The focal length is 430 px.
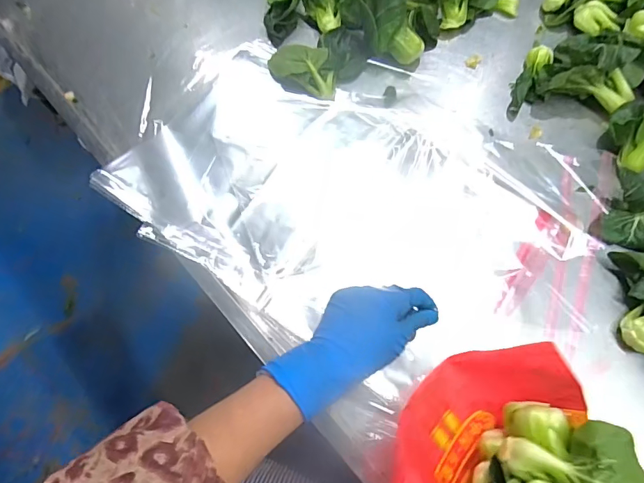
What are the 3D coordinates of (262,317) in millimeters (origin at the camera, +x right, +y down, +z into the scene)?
(-66, 84, 483)

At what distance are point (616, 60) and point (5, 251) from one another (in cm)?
166.0

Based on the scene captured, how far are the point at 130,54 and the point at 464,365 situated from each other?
0.607 m

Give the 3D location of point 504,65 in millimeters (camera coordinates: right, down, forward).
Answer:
(253, -244, 602)

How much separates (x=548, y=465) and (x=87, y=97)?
2.239 ft

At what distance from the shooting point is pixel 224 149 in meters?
0.563

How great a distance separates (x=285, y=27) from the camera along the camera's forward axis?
63.2 cm

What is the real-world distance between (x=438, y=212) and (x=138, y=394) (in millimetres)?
1224

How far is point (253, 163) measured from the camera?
0.559 meters

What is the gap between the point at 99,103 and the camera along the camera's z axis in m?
0.602

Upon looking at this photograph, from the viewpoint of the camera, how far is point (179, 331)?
4.570ft

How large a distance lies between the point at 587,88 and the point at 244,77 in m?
0.450

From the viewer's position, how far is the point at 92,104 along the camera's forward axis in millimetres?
599

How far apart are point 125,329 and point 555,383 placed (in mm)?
1310

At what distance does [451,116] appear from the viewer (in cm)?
56.6

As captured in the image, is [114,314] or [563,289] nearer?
[563,289]

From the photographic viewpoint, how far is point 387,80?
0.599m

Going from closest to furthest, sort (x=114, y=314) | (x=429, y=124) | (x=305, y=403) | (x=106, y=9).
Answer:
(x=305, y=403)
(x=429, y=124)
(x=106, y=9)
(x=114, y=314)

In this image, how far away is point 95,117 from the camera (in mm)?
588

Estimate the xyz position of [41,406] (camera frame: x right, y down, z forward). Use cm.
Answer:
(-84.1, 49.6, 130.2)

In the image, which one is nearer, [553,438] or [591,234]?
[553,438]

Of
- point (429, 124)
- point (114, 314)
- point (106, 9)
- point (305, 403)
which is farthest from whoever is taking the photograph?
point (114, 314)

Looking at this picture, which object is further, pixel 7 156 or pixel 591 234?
pixel 7 156
